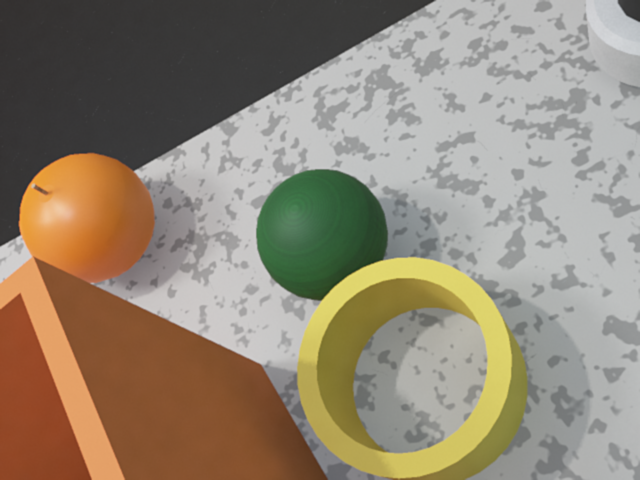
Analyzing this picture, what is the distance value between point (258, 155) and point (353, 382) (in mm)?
157

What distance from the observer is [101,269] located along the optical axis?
1.332 feet

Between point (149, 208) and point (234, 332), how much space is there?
0.091 meters

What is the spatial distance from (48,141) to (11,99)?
186 mm

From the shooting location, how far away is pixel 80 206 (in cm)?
38.9

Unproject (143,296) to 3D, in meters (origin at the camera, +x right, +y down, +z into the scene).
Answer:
(-0.107, 0.034, 0.434)

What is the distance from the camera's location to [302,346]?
0.326 metres

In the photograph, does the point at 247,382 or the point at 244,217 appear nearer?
the point at 247,382

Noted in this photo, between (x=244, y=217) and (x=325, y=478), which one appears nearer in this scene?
(x=325, y=478)

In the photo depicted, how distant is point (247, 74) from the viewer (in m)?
1.308

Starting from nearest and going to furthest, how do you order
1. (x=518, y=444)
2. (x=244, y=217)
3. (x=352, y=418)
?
1. (x=518, y=444)
2. (x=352, y=418)
3. (x=244, y=217)

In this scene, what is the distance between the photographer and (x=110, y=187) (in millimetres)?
398

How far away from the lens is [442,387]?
343 millimetres

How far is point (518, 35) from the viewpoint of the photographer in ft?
1.307

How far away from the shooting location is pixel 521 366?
0.315 meters

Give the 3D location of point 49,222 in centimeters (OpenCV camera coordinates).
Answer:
(-14.8, -1.0, 39.0)

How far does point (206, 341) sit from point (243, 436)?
0.058 m

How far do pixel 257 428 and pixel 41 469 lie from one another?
104mm

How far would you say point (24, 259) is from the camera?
485 millimetres

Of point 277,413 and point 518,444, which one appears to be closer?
point 518,444

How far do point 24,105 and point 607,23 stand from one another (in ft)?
4.684

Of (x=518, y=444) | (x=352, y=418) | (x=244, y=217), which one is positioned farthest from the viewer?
(x=244, y=217)

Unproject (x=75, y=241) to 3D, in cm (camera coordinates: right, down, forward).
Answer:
(-13.4, 0.1, 39.0)
